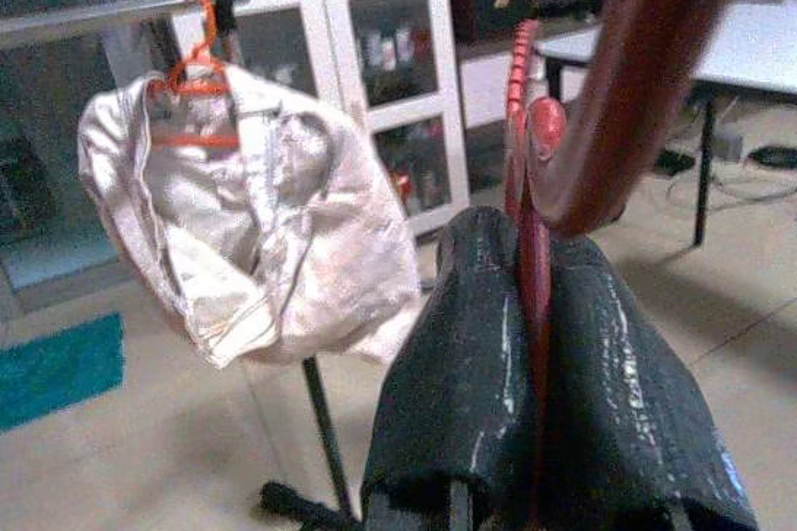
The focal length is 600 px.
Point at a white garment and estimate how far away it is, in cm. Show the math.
Pixel: (232, 219)
Opposite edges: (141, 276), (380, 162)
Span in the image = √((380 − 141)² + (276 − 162)²) = 265 px
Real span ≈ 28.5 cm
Depth = focal length × real span / span in the image = 600 × 28.5 / 265 = 64.5 cm
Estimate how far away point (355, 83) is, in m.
1.487
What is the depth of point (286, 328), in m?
0.653
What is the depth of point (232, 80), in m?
0.628
